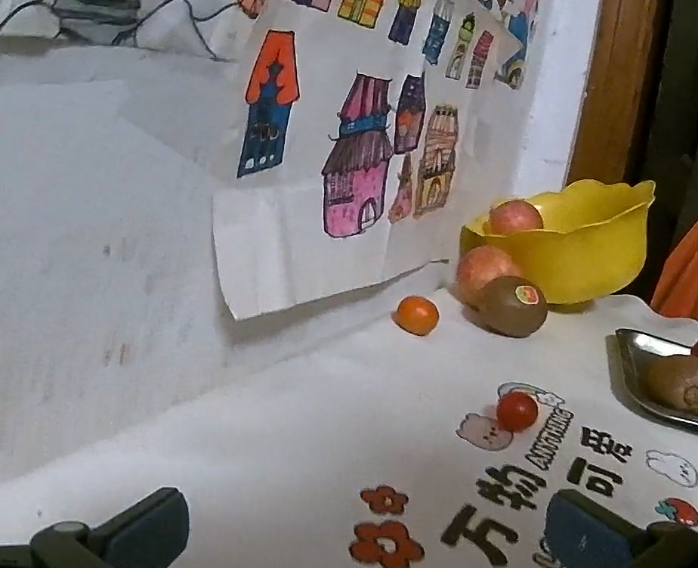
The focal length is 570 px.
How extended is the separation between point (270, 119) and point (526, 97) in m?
0.518

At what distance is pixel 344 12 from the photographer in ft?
1.032

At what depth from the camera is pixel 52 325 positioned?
212 millimetres

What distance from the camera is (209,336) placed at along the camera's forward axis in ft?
0.991

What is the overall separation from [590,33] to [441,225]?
1.364 feet

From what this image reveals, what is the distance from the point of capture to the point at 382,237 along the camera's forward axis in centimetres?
42.9

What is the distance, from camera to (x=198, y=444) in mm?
257

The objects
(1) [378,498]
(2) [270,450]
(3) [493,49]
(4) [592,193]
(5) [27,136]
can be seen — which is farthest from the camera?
(4) [592,193]

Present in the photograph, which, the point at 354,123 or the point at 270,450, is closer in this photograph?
the point at 270,450

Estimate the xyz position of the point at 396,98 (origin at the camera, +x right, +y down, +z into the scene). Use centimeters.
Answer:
(3.4, -13.7, 39.6)

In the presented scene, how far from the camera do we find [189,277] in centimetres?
27.8

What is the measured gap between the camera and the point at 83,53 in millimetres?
187

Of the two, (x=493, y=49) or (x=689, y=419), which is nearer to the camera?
(x=689, y=419)

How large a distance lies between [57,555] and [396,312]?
38.2cm

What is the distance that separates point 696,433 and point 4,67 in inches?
18.68

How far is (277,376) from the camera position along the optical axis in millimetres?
338

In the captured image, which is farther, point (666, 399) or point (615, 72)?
point (615, 72)

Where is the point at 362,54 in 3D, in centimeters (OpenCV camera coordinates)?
(0.8, -15.0, 34.4)

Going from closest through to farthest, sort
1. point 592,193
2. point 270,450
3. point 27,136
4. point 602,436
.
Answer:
1. point 27,136
2. point 270,450
3. point 602,436
4. point 592,193

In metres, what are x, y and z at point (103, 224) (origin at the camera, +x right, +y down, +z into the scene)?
(-0.104, -0.028, 0.223)

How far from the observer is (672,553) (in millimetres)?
77

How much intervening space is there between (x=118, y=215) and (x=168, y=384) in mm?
98

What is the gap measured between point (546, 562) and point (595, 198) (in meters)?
0.545
